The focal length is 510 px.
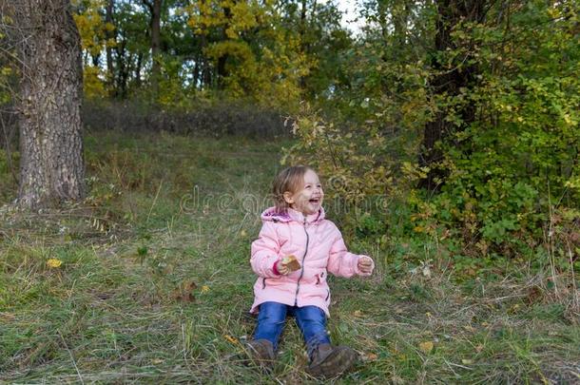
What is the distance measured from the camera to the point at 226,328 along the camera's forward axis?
3053 millimetres

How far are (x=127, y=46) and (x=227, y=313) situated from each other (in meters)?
23.8

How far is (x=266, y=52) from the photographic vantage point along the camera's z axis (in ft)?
53.6

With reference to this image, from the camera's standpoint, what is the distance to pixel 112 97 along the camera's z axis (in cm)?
1766

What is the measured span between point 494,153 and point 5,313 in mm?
3874

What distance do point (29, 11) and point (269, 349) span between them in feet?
14.3

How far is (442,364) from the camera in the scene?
8.87ft

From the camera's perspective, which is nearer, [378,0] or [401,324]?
[401,324]

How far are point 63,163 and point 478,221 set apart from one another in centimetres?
418

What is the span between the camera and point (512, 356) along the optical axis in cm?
269

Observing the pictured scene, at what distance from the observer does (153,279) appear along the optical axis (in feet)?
12.2

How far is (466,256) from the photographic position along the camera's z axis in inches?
171

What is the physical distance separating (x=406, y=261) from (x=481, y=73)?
184cm

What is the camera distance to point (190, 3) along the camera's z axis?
1639cm

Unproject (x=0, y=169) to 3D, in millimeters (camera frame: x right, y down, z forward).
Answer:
(-3799, -299, 6746)

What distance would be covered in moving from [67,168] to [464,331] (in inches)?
168

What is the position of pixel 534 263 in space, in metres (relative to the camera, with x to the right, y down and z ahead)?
(1.95, 0.57, 4.09)

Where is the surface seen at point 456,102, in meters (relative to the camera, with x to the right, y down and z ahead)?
(1.40, -0.76, 4.33)

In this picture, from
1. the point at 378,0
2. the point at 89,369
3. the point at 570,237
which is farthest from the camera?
the point at 378,0

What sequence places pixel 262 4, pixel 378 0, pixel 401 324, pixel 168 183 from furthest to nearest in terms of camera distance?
pixel 262 4 > pixel 168 183 > pixel 378 0 > pixel 401 324

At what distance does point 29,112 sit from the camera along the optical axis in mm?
5305

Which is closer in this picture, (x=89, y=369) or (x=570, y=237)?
(x=89, y=369)
